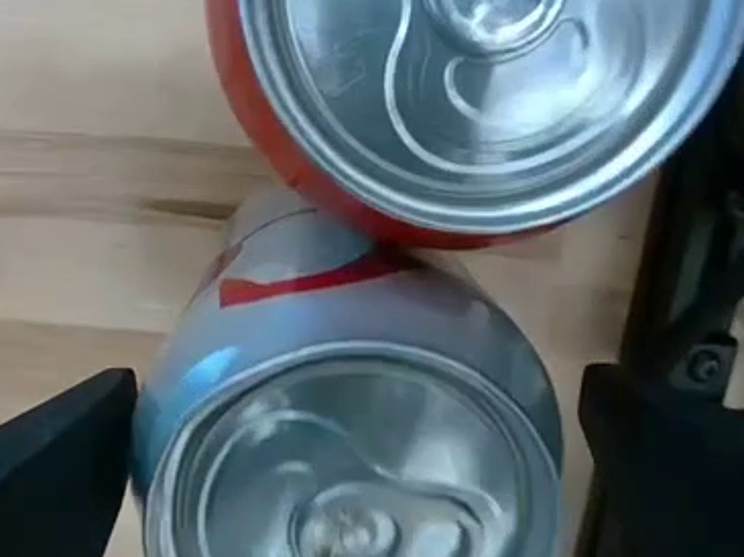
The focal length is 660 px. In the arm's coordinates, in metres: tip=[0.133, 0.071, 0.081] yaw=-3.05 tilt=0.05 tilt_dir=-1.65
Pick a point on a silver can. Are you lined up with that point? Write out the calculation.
Silver can: at (348, 486)
Where the gripper would land: (376, 404)
Offset right in the image ≈ -0.007 m
Offset up in the image ≈ 0.004 m
Image right, in the arm's axes = (cos(yaw), sin(yaw)) = (cos(-3.05), sin(-3.05)) = (-0.996, -0.091)
Image up, in the arm's axes = (-sin(yaw), cos(yaw)) = (0.091, -0.996)
Move = offset right · image right + offset up · image up = -0.007 · (-0.996, -0.091) + 0.004 · (0.091, -0.996) = (0.007, -0.003) m
Target = tip + move = (0.133, 0.071) + (0.007, -0.003) = (0.140, 0.068) m
Length of the move = √(0.007² + (-0.003)²) = 0.008 m
Lined up (within 0.02 m)? 0.008 < 0.02, so yes
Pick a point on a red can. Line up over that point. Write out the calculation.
Red can: at (482, 68)
Where the gripper would land: (376, 404)
Offset right in the image ≈ 0.007 m
Offset up in the image ≈ 0.053 m
Image right, in the arm's axes = (cos(yaw), sin(yaw)) = (cos(-3.05), sin(-3.05)) = (-0.996, -0.091)
Image up, in the arm's axes = (-sin(yaw), cos(yaw)) = (0.091, -0.996)
Move = offset right · image right + offset up · image up = 0.007 · (-0.996, -0.091) + 0.053 · (0.091, -0.996) = (-0.002, -0.053) m
Target = tip + move = (0.133, 0.071) + (-0.002, -0.053) = (0.131, 0.018) m
Length of the move = √((-0.002)² + (-0.053)²) = 0.053 m
Lined up before the move (within 0.02 m)? 0.053 ≥ 0.02, so no
